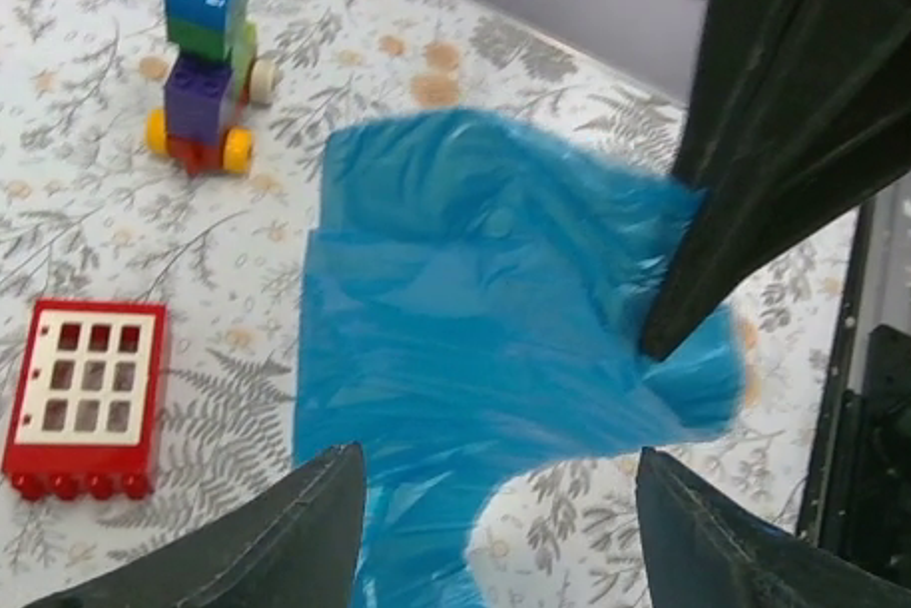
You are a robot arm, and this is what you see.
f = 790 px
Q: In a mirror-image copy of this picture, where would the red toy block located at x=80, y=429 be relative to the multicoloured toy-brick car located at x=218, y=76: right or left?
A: right
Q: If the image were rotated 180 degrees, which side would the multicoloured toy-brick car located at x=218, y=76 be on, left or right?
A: right
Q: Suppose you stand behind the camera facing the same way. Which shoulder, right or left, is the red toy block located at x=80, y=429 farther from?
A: right
